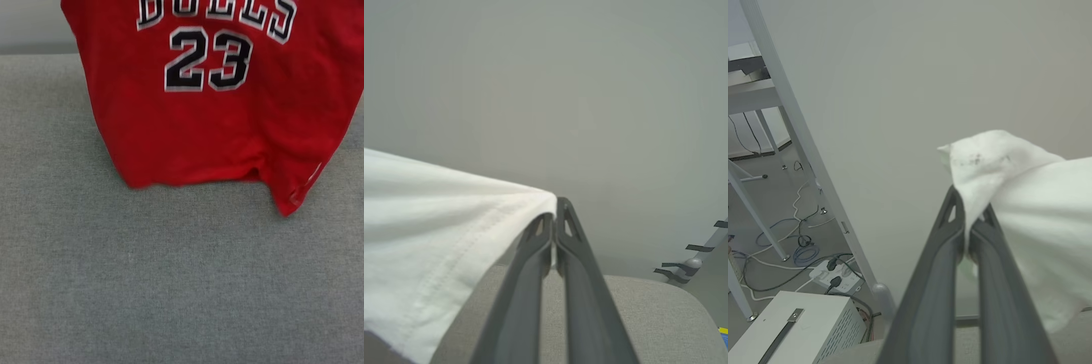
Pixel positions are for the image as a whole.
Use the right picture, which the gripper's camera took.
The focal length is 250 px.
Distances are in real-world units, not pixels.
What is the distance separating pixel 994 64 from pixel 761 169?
252.7cm

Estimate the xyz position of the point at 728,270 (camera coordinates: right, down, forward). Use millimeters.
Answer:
(-589, 289, 910)

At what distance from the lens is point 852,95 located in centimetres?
42.4

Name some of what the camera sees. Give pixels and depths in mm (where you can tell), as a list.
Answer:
- white box (800, 324): 713 mm
- power strip (838, 271): 1054 mm
- white sleeve (1088, 227)

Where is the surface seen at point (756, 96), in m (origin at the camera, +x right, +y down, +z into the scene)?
(-0.335, -0.191, 0.596)

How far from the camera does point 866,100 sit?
16.67 inches

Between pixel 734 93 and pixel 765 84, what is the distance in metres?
0.087

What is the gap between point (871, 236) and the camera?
22.82 inches

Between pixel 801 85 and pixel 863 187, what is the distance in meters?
0.205

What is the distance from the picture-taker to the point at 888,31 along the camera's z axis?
365mm

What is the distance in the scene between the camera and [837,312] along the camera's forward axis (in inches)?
28.33

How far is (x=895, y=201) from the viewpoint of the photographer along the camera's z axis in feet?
1.688

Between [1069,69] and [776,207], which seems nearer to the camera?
[1069,69]

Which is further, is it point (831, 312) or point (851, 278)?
point (851, 278)

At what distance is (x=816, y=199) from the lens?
171.4 centimetres

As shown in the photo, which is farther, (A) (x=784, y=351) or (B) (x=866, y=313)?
(B) (x=866, y=313)

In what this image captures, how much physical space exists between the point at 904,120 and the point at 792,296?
67.3 centimetres

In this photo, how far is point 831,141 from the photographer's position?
0.476 m
